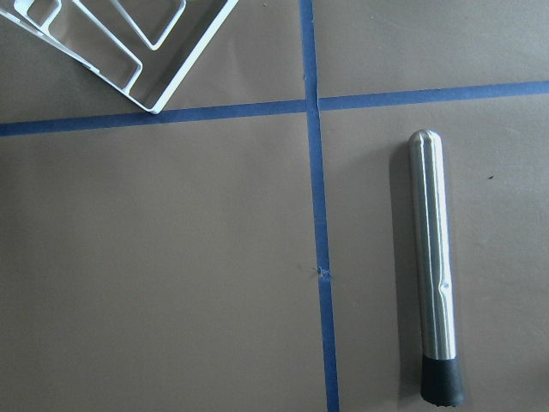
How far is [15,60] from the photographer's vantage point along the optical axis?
312 mm

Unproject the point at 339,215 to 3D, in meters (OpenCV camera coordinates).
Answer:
(0.051, 0.005, 0.318)

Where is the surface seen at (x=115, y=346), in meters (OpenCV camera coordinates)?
(-0.130, 0.113, 0.326)

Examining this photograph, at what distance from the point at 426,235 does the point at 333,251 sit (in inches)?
2.82

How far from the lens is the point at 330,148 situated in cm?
31.4

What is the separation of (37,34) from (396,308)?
353mm

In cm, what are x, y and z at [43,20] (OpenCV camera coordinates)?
(-17.9, -14.5, 30.6)

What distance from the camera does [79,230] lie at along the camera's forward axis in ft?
1.051

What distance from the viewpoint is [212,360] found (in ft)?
1.069

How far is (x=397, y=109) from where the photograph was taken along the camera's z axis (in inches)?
12.28

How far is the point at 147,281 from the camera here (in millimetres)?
322

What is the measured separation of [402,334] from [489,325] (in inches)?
2.77

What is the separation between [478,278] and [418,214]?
7.6 centimetres

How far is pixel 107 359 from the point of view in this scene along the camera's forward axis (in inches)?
12.85

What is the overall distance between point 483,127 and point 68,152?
328 millimetres

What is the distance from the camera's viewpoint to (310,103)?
0.312m

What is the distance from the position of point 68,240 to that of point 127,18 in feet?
0.593

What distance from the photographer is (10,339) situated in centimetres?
32.6
